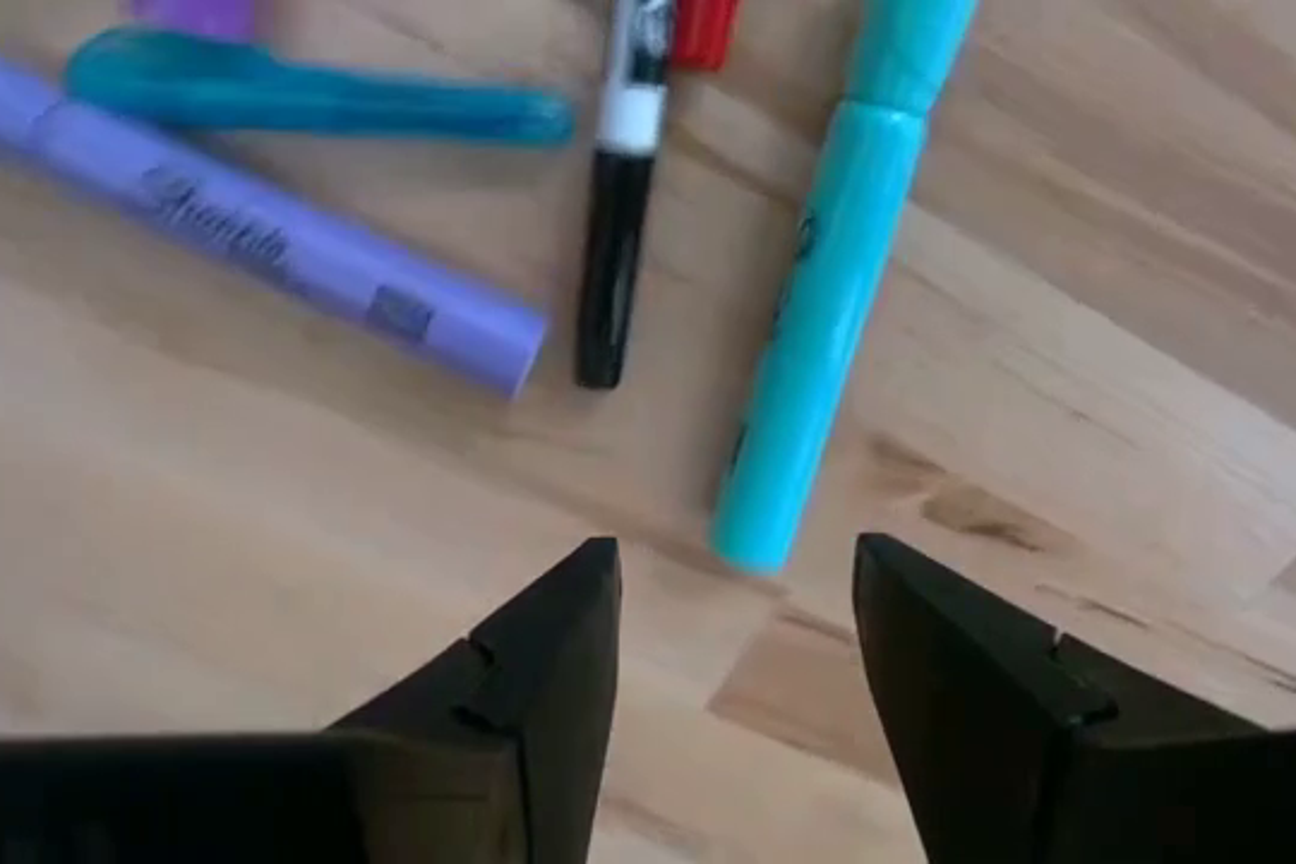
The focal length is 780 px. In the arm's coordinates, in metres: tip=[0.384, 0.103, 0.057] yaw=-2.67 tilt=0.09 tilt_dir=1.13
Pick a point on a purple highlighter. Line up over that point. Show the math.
Purple highlighter: at (435, 313)
Where the gripper would land: (743, 416)
Gap right in the picture ≈ -0.058 m
Gap up in the picture ≈ 0.023 m
Picture right, in the arm's axes = (cos(yaw), sin(yaw)) = (cos(-2.67), sin(-2.67)) = (-0.891, -0.454)
Picture up, in the arm's axes = (-sin(yaw), cos(yaw)) = (0.454, -0.891)
Move = gap right × picture right + gap up × picture up = -0.058 × (-0.891, -0.454) + 0.023 × (0.454, -0.891) = (0.062, 0.006) m
Goal = tip + move = (0.384, 0.103) + (0.062, 0.006) = (0.446, 0.109) m
Length of the move = √(0.062² + 0.006²) = 0.062 m
Lined up before the move (within 0.02 m)? 0.062 ≥ 0.02, so no
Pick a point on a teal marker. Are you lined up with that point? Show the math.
Teal marker: at (906, 94)
Where the gripper would land: (743, 416)
Gap right in the picture ≈ 0.026 m
Gap up in the picture ≈ 0.061 m
Picture right, in the arm's axes = (cos(yaw), sin(yaw)) = (cos(-2.67), sin(-2.67)) = (-0.891, -0.454)
Picture up, in the arm's axes = (-sin(yaw), cos(yaw)) = (0.454, -0.891)
Move = gap right × picture right + gap up × picture up = 0.026 × (-0.891, -0.454) + 0.061 × (0.454, -0.891) = (0.005, -0.066) m
Goal = tip + move = (0.384, 0.103) + (0.005, -0.066) = (0.389, 0.037) m
Length of the move = √(0.005² + (-0.066)²) = 0.066 m
Lined up (within 0.02 m)? 0.066 ≥ 0.02, so no
